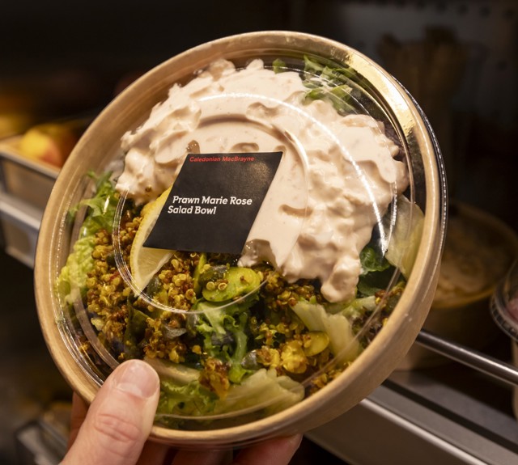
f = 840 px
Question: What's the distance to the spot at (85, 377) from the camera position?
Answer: 0.299 m

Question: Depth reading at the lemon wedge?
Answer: 0.305 m

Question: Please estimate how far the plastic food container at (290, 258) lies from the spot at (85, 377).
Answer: 0.087 m

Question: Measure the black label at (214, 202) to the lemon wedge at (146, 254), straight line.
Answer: 0.032 m

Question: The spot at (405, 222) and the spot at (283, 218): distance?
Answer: 0.041 m

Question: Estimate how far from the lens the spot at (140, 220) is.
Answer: 0.314 m

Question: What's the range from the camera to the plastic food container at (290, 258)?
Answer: 0.278 m

